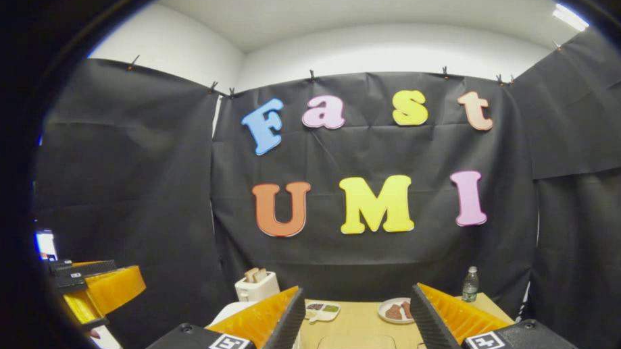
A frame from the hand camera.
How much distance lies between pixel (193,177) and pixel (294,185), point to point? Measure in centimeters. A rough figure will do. 59
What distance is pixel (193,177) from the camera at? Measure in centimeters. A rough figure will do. 110
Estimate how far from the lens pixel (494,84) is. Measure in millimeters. 958
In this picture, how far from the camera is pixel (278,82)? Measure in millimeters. 1337
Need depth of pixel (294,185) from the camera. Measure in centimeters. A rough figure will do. 111
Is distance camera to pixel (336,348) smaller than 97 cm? yes
